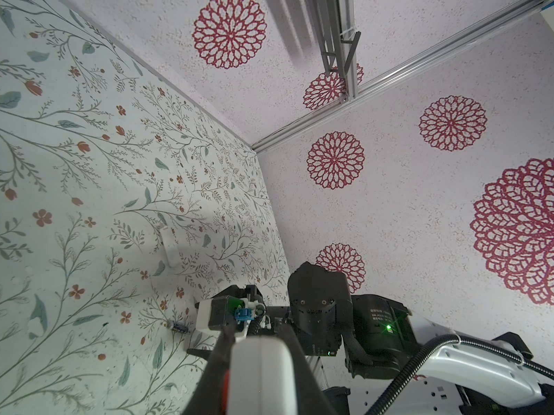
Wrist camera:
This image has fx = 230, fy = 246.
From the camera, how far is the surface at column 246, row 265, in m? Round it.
0.57 m

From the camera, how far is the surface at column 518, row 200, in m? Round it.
0.71 m

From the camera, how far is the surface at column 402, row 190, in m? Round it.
0.81 m

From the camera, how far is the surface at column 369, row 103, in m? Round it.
0.87 m

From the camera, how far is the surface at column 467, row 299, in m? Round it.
0.73 m

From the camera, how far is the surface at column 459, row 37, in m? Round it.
0.77 m

